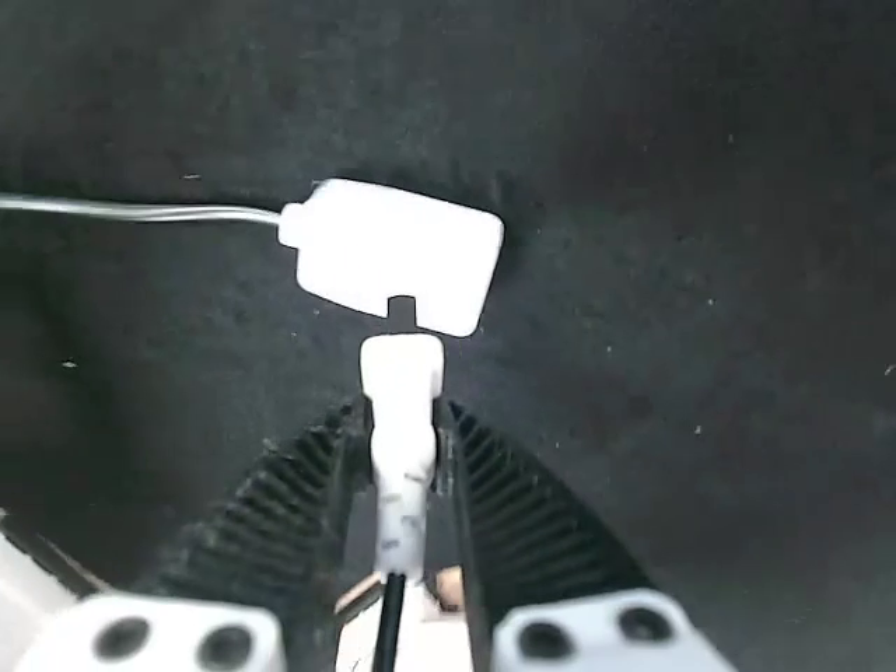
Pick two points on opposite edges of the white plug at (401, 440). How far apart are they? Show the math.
Physical size ≈ 4.4 cm
Endpoints: (401, 335), (401, 571)
Apparent size = 571 - 335 = 236 px
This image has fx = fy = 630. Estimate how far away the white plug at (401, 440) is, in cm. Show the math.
Distance = focal length × physical size / apparent size = 630 × 4.4 / 236 = 11.7 cm
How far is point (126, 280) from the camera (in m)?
0.190
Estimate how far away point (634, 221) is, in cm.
17.2
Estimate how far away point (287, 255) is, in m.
0.182
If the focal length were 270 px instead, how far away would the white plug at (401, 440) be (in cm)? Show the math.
Distance = focal length × physical size / apparent size = 270 × 4.4 / 236 = 5.0 cm
